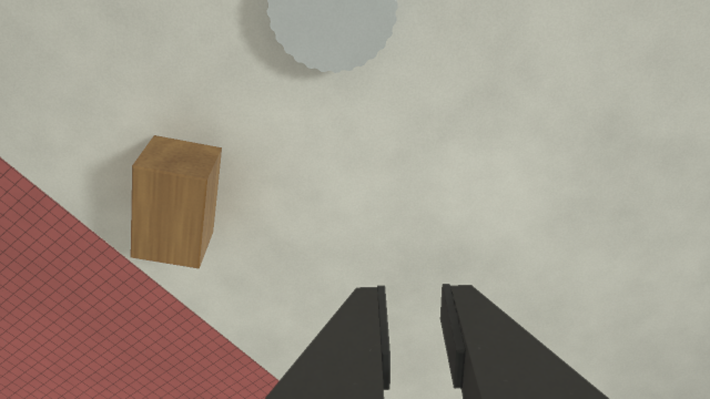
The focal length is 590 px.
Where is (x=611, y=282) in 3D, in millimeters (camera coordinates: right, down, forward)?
(128, 41, 293)

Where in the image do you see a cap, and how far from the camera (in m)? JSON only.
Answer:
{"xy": [332, 30], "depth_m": 0.218}

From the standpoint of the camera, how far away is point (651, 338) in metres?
0.312

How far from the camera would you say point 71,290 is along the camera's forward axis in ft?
4.684

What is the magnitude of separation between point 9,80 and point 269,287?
0.146m

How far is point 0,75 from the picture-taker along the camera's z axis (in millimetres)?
240

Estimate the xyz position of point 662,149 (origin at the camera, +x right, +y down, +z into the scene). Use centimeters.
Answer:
(13.4, -2.2, 25.6)

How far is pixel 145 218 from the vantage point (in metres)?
0.239

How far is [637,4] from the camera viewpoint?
22.5 centimetres

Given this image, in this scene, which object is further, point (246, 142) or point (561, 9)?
point (246, 142)

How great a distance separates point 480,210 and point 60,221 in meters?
1.279

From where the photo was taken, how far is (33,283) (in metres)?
1.416

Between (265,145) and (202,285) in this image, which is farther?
(202,285)

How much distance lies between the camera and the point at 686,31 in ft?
0.756

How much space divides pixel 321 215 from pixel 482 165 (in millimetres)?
77

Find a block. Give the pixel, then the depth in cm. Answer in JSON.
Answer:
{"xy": [174, 201], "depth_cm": 23.5}

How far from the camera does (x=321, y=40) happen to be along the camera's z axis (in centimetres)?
22.0

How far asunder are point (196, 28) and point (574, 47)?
149 millimetres
